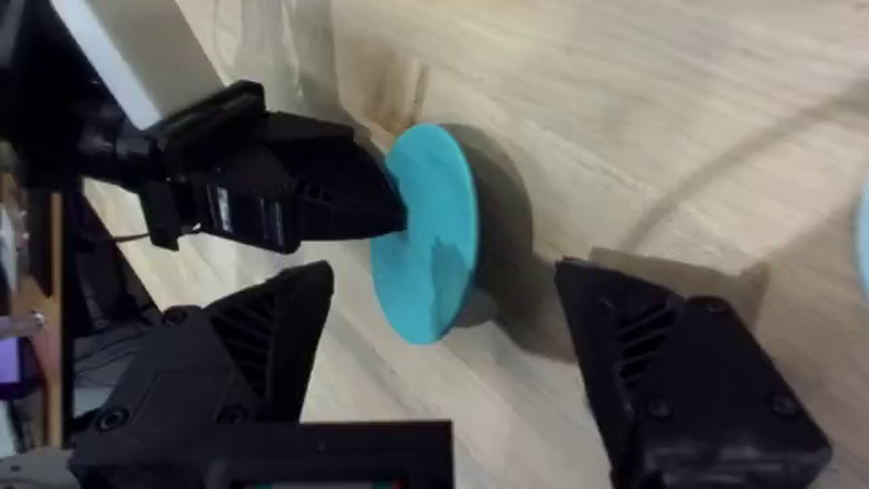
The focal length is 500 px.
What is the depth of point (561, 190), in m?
0.229
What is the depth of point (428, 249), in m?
0.257
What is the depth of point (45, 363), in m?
1.513
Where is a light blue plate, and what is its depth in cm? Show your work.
Pixel: (424, 257)
Endpoints: (424, 125), (424, 342)
Size in the image = 342 − 125 = 217 px
True size ≈ 11.1 cm
Distance = focal length × true size / size in the image = 500 × 11.1 / 217 = 25.6 cm
